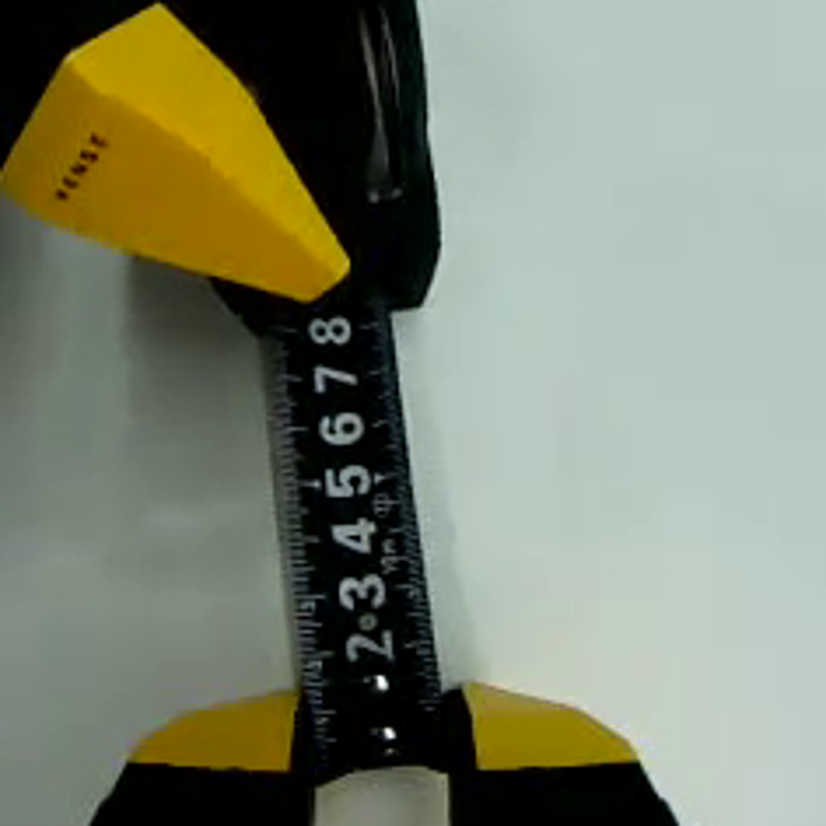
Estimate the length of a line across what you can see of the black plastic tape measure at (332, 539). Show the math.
True size ≈ 2.2 cm
Edges: (284, 544), (416, 533)
Size in pixels = √((416 − 284)² + (544 − 533)²) = 132 px
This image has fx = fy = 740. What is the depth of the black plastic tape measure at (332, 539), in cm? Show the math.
Distance from the camera = focal length × true size ÷ size in pixels = 740 × 2.2 ÷ 132 = 12.3 cm
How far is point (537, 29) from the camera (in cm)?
18.0
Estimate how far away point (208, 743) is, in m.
0.085
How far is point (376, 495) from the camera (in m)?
0.122
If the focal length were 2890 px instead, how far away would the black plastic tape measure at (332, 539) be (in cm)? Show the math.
Distance from the camera = focal length × true size ÷ size in pixels = 2890 × 2.2 ÷ 132 = 48.2 cm
